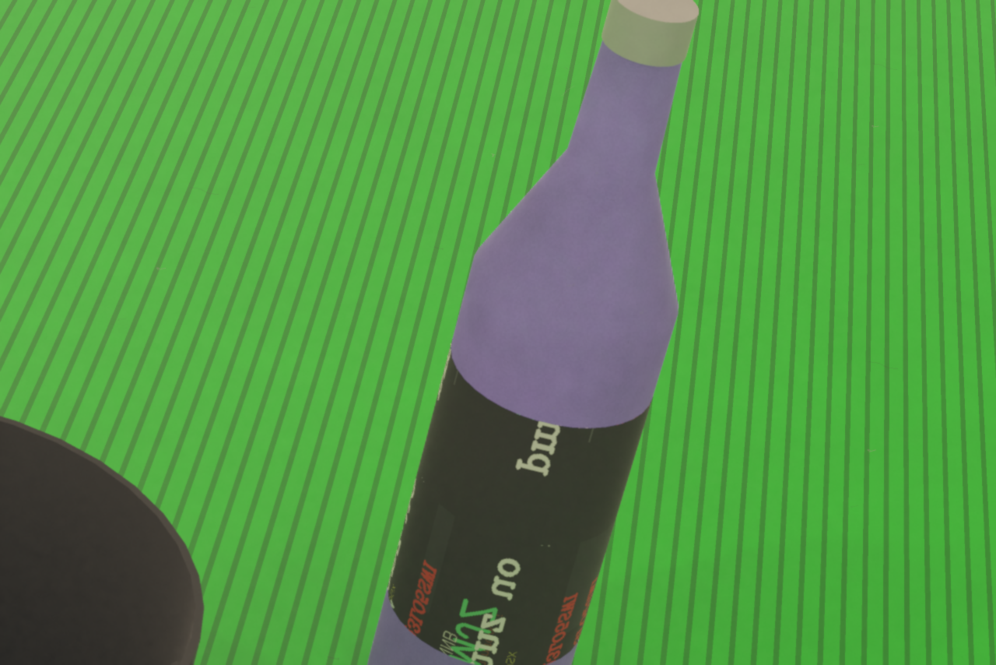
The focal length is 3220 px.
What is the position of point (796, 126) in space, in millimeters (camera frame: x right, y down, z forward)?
(161, -111, 1732)

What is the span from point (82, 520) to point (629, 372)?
0.199 meters

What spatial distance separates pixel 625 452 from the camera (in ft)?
3.821

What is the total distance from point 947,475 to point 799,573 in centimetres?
12.7

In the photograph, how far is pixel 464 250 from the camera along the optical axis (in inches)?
60.51

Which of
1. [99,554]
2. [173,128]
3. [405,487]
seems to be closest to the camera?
[99,554]

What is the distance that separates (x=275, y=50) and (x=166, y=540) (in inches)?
24.11

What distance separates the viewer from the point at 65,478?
112.6 centimetres

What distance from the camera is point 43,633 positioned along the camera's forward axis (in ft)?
3.796

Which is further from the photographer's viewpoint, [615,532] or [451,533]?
[615,532]

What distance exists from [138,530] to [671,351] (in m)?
0.446

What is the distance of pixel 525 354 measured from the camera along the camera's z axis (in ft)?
3.705

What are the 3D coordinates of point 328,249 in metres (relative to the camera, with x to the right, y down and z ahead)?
(-0.079, -0.039, 1.508)

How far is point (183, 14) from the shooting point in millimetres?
1678

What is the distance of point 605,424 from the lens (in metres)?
1.146

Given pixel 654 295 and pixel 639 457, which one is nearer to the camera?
pixel 654 295

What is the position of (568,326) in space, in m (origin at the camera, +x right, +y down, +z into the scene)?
(0.025, -0.002, 1.121)

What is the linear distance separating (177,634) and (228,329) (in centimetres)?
36.0

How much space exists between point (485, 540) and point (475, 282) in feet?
0.317

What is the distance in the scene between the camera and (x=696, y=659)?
1.300m

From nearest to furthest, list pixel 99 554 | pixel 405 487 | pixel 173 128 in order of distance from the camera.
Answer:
pixel 99 554, pixel 405 487, pixel 173 128

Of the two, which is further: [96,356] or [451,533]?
[96,356]

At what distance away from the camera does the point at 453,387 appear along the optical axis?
116.0 centimetres
